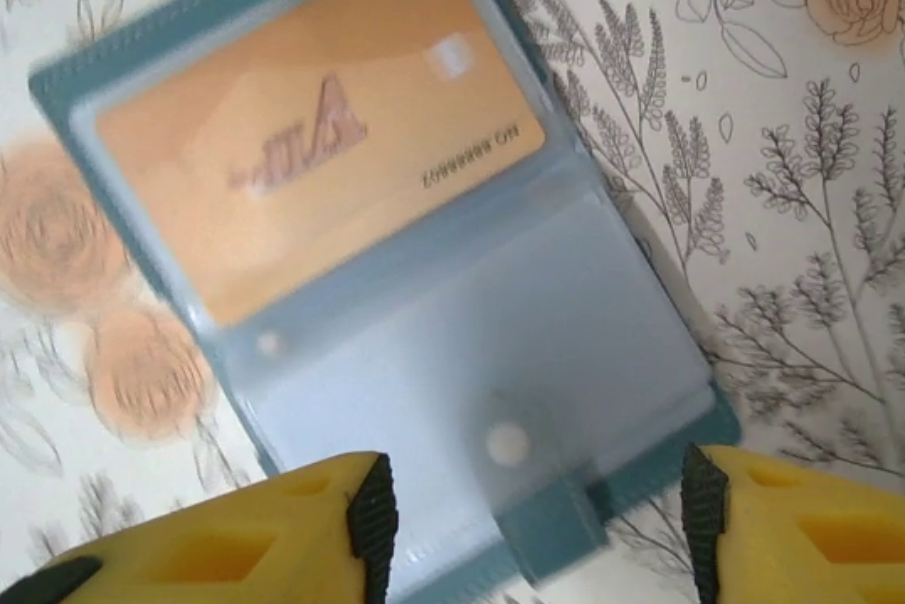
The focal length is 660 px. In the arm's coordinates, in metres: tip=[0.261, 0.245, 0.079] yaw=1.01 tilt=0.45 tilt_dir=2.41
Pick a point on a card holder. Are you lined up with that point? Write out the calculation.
Card holder: pixel (327, 147)
Spot straight below the gripper: (515, 383)
Gap right in the picture ≈ -0.042 m
Gap up in the picture ≈ 0.055 m
Picture right, in the arm's axes = (cos(yaw), sin(yaw)) = (cos(1.01), sin(1.01)) = (0.532, 0.847)
Picture up, in the arm's axes = (-sin(yaw), cos(yaw)) = (-0.847, 0.532)
Move = gap right × picture right + gap up × picture up = -0.042 × (0.532, 0.847) + 0.055 × (-0.847, 0.532) = (-0.069, -0.006) m
Goal = tip + move = (0.261, 0.245) + (-0.069, -0.006) = (0.192, 0.239) m
Distance to move = √((-0.069)² + (-0.006)²) = 0.069 m
Lined up (within 0.02 m)? 0.069 ≥ 0.02, so no
